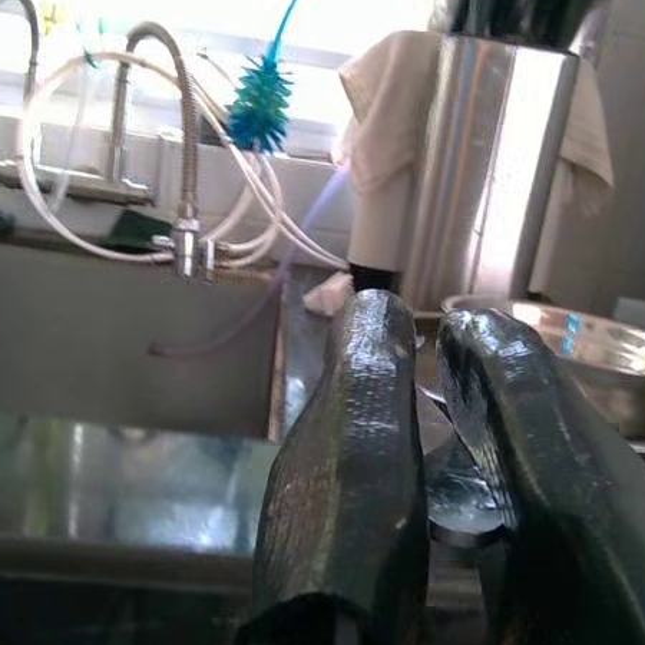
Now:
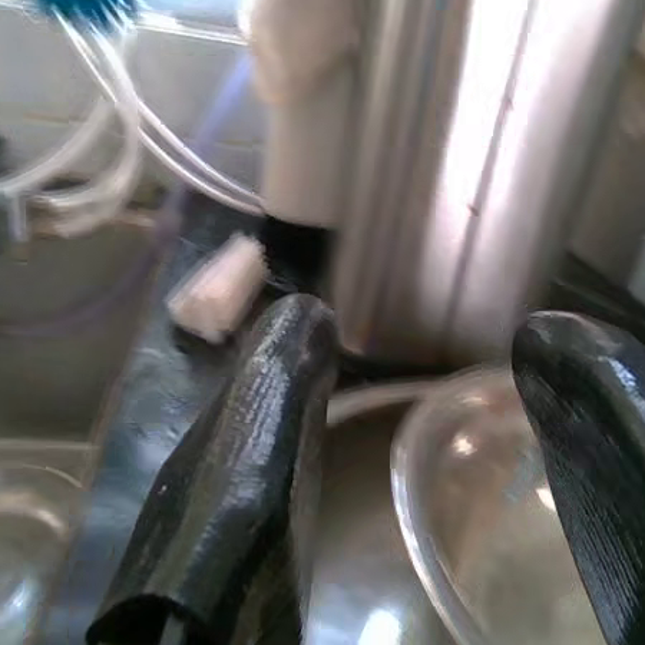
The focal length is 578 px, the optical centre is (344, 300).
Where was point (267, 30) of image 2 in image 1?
[359, 151]
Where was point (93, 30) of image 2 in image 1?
[262, 152]
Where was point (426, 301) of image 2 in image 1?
[456, 288]
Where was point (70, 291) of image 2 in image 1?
[212, 324]
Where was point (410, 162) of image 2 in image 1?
[445, 209]
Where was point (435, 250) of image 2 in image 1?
[460, 257]
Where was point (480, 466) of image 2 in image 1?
hidden
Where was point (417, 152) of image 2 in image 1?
[449, 203]
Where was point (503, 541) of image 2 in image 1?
hidden
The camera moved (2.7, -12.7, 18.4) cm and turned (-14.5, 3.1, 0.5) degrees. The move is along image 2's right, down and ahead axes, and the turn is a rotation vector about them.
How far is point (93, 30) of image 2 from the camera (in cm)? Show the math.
Match in image 1: (262, 152)
Lens distortion: small
With the camera's turn undone = (262, 152) rotated by (14.5, -3.1, -0.5) degrees = (217, -20)
Shift in x = 217 - 93 = 124 px
Pixels from centre = 217 - 344 = -127 px
Depth = (focal length * move right - pixels from centre * move ahead) / shift = (578 * 2.7 - (-127) * 18.4) / 124 = (1560.6 - (-2336.8)) / 124 = 3897.4 / 124 = 31.4 cm
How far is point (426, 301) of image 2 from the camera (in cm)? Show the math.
Match in image 1: (456, 288)
Lens distortion: small
With the camera's turn undone = (456, 288) rotated by (14.5, -3.1, -0.5) degrees = (427, 138)
Shift in y = 138 - 301 = -163 px
Pixels from centre = 138 - 300 = -162 px
Depth = (focal length * move down - pixels from centre * move ahead) / shift = (578 * (-12.7) - (-162) * 18.4) / (-163) = (-7340.6 - (-2980.8)) / (-163) = -4359.8 / (-163) = 26.7 cm
